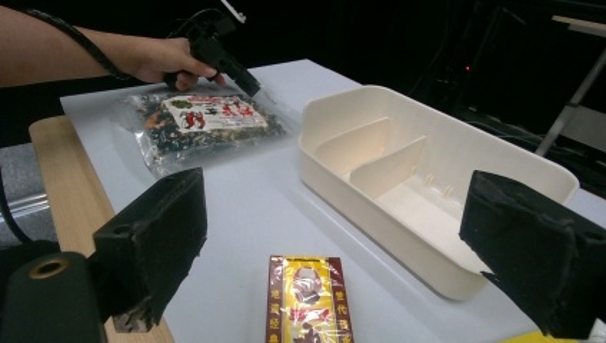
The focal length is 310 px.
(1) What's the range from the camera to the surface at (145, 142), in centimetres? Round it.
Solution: 36 centimetres
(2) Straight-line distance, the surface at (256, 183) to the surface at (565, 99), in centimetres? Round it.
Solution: 208 centimetres
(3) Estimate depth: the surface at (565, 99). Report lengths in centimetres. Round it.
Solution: 172 centimetres
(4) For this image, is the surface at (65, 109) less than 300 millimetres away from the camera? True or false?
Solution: false
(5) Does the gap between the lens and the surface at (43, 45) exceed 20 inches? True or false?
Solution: false
